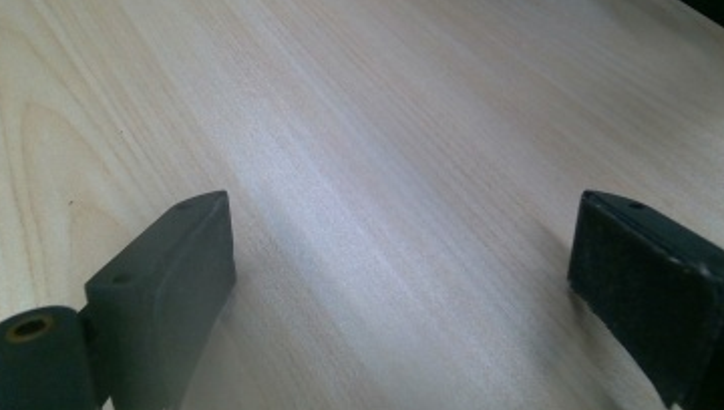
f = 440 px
### What's the depth of the surface at x=638, y=312 in this frame? Tell me briefly.
7.3 cm, roughly.

### Which object has the greater depth, the surface at x=662, y=300 or the surface at x=21, y=234? Tell me briefly.
Farther: the surface at x=21, y=234

### Could you estimate how far the surface at x=529, y=187 is from the camera? Tell me briefly.
Close to 11.3 cm.

### In this picture, how far from the camera is the surface at x=634, y=286? Answer in a sentence.
It's about 7.4 cm away.

### Out of the surface at x=310, y=362 and the surface at x=224, y=21, which is closer in? Answer in a sentence.
The nearer one is the surface at x=310, y=362.

